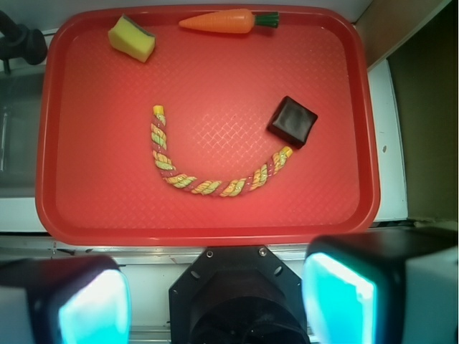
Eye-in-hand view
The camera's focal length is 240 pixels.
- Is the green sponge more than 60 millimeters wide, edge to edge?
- nope
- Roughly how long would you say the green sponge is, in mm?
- 52 millimeters
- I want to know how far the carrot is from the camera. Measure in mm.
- 282 millimeters
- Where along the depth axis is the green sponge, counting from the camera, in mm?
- 268 millimeters
